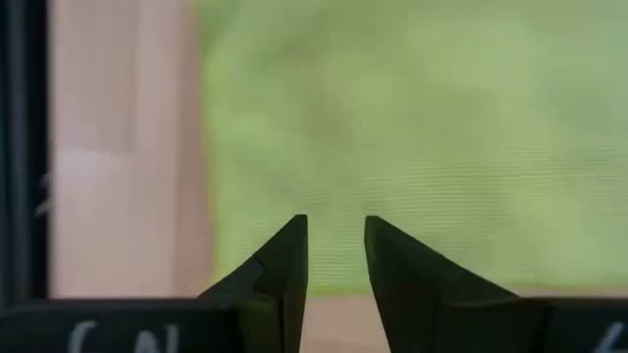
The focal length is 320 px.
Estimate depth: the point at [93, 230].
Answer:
Maybe 16.8 cm.
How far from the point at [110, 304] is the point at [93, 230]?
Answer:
Roughly 16.4 cm in a straight line.
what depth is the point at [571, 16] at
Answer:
The camera is 13.2 cm from the point at [571, 16].
